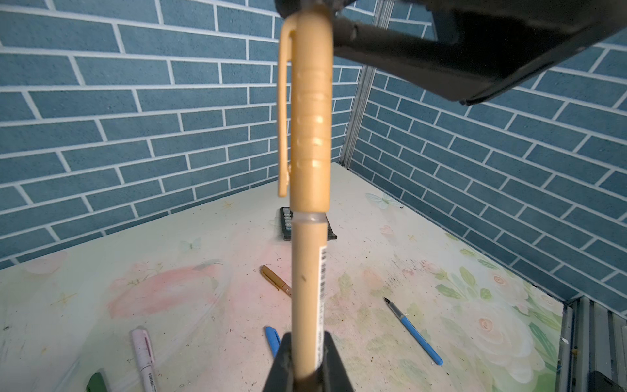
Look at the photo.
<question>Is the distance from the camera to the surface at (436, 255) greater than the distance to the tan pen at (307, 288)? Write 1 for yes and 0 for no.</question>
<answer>1</answer>
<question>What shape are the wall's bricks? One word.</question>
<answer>rectangular</answer>
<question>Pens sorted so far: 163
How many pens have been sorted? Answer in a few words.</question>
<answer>163 pens</answer>
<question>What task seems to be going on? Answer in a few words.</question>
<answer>picking up pens</answer>
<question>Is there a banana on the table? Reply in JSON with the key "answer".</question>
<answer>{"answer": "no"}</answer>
